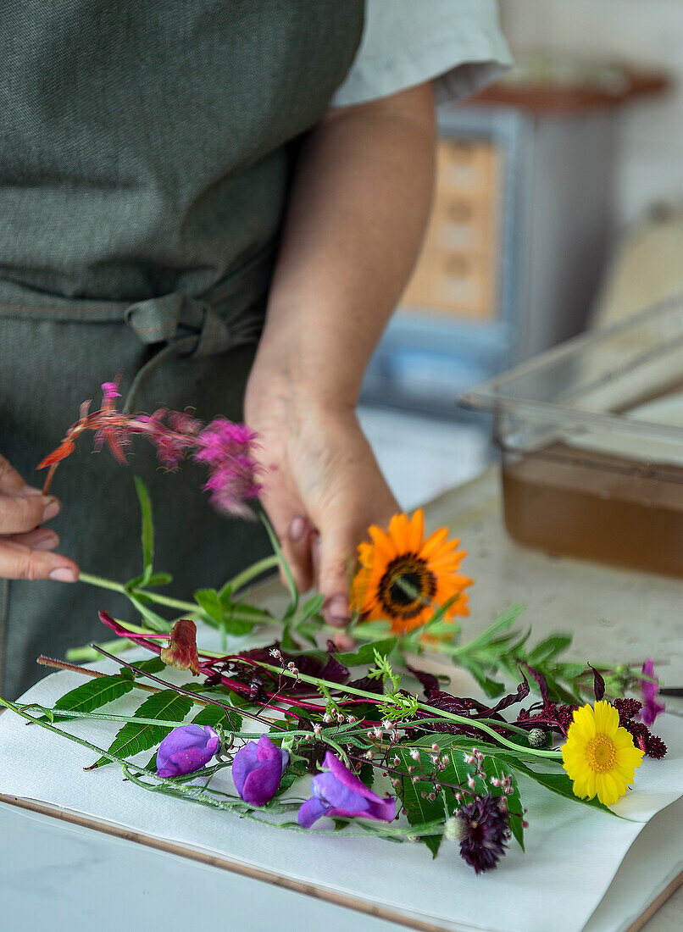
- which one is more distant the green leaf at <560, 785> or the orange sunflower at <408, 574>
- The farther one is the orange sunflower.
- which one is more distant the point at <588, 778> or the point at <380, 544>
- The farther one is the point at <380, 544>.
- camera to the point at <324, 468> distance pls
- About 94.7 centimetres from the camera.
